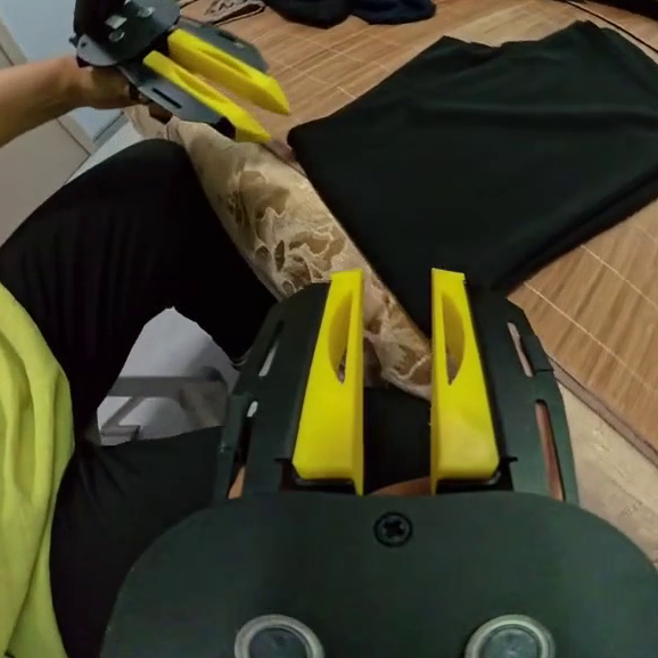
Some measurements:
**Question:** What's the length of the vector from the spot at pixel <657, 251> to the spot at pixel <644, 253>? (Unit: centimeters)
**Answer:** 1.8 centimeters

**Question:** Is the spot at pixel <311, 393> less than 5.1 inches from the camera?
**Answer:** Yes

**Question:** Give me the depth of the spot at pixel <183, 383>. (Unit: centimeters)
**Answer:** 66.0 centimeters

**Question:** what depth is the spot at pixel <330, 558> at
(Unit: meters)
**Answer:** 0.047 meters

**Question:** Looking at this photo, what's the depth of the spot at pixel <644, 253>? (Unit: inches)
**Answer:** 6.7 inches

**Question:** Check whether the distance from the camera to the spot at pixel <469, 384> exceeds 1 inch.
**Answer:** Yes

